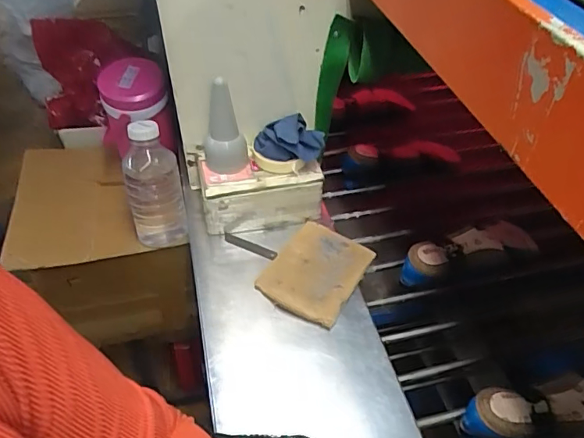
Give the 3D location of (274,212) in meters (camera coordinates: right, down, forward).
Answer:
(-0.029, -0.011, 0.811)

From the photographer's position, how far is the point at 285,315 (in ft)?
2.31

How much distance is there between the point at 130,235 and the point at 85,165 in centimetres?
26.0

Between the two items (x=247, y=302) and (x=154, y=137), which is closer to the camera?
(x=247, y=302)

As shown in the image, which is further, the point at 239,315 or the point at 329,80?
the point at 329,80

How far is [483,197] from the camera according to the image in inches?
39.23

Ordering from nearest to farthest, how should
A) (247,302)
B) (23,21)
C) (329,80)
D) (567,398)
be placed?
(567,398)
(247,302)
(329,80)
(23,21)

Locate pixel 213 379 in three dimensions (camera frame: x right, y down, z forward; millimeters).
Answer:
(-101, 206, 640)

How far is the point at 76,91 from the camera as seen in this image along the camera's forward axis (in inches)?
41.30

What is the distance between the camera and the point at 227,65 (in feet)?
2.60

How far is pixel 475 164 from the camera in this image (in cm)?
97.5

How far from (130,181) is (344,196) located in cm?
40.5

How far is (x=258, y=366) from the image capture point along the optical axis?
0.65 meters

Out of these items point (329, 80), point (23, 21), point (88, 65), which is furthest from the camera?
point (23, 21)

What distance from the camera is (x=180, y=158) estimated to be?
87.8 cm

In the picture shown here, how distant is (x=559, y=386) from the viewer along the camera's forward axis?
2.083 feet

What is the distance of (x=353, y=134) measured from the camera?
1.10m

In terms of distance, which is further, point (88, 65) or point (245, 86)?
point (88, 65)

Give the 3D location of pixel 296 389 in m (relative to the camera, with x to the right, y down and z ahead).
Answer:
(0.006, 0.217, 0.629)

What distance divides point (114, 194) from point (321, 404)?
2.095ft

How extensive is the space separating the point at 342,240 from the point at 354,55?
29.3cm

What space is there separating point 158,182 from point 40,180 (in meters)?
0.40

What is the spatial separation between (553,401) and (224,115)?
0.59m
